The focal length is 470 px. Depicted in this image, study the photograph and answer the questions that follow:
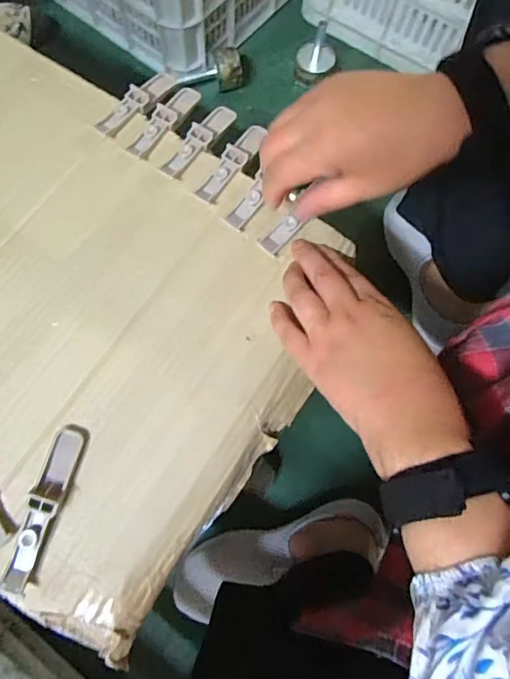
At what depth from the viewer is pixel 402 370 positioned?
0.290 m

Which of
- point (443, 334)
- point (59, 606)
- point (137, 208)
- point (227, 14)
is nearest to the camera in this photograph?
point (59, 606)

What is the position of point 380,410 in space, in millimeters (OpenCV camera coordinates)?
(69, 37, 281)

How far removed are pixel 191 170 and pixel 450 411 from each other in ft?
0.882

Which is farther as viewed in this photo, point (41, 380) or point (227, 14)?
point (227, 14)

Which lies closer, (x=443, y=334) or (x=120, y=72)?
(x=443, y=334)

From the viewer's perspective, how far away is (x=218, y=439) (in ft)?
1.123

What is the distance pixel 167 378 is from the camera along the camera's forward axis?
1.143 ft

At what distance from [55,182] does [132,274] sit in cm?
10.9

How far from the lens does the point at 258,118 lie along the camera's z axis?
0.751 m

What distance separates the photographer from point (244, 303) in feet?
1.200

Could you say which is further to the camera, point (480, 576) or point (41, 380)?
point (41, 380)

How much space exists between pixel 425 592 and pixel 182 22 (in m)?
0.731

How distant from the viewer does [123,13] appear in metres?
0.689

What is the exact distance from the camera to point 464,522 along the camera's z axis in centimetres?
23.7

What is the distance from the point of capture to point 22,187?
0.379 metres

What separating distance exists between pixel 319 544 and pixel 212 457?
22.4 cm

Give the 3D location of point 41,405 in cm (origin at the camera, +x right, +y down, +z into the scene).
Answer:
(-15.5, 4.4, 33.5)

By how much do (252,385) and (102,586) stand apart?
16.0 cm

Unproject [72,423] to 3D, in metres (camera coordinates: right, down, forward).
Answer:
(-0.132, 0.055, 0.334)

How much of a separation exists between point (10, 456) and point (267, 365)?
0.190m

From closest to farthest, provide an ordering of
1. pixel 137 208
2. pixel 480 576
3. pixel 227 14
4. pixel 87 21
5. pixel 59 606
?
pixel 480 576 → pixel 59 606 → pixel 137 208 → pixel 227 14 → pixel 87 21

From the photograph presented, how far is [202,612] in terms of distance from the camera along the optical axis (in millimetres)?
553
